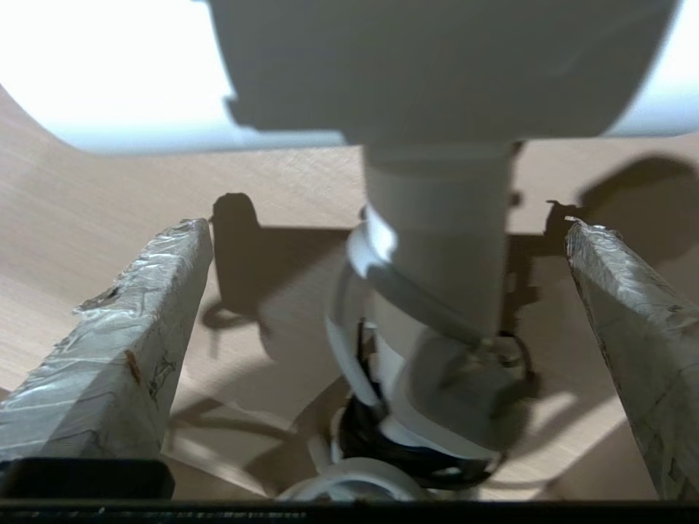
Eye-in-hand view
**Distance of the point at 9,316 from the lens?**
~6.4 in.

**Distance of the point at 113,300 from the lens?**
~3.6 in.

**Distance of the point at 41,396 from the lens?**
~2.8 in.

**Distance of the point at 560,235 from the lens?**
~5.6 in.

